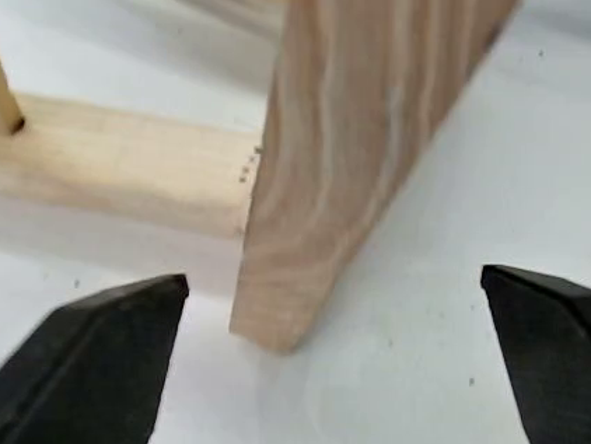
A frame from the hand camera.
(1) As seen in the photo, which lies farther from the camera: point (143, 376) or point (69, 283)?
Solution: point (69, 283)
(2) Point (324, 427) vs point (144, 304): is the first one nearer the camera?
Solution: No
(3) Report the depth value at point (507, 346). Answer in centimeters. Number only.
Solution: 8.5
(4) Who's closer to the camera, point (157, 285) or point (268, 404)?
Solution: point (157, 285)
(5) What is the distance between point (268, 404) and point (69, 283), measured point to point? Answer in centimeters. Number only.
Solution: 9.2
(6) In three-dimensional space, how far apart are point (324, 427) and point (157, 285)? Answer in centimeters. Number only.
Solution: 10.2
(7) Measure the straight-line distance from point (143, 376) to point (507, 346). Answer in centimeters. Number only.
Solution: 7.3
